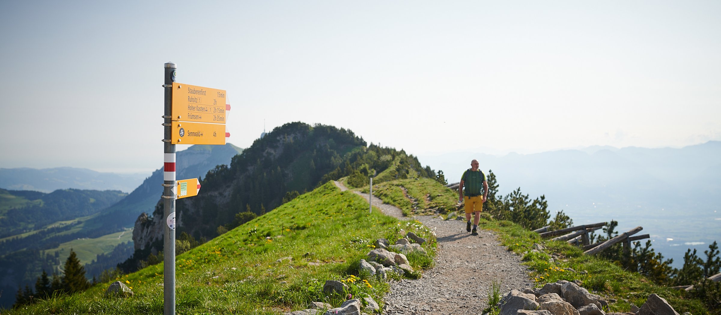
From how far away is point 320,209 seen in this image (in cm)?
2366

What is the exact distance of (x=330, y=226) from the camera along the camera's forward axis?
15688 millimetres

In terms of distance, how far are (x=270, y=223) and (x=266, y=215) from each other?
791 centimetres

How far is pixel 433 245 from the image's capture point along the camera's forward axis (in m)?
11.6

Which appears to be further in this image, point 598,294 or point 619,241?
point 619,241

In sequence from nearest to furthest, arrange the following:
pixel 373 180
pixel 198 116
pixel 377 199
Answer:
pixel 198 116 < pixel 377 199 < pixel 373 180

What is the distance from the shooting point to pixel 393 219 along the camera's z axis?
15.5 metres

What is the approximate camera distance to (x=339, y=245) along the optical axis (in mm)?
11172

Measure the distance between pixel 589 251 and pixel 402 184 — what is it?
70.4 ft

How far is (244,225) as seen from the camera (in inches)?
979

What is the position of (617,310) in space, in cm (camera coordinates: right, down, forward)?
(532, 317, 662)

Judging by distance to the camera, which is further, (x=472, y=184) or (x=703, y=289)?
(x=472, y=184)

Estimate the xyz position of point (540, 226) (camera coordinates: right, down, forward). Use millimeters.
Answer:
(11153, 4258, 19875)

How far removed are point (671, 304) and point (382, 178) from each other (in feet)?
142

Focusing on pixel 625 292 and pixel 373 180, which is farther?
pixel 373 180

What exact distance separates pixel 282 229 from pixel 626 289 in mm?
14125

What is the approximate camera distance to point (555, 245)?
12094 mm

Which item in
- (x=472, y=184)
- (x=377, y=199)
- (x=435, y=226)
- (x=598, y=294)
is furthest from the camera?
(x=377, y=199)

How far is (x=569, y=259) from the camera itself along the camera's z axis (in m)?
10.6

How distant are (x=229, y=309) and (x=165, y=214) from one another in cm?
218

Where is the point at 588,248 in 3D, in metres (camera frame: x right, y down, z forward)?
(11.40, 4.56, 16.02)

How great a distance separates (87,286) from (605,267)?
198 ft

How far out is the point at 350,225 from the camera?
49.8 ft
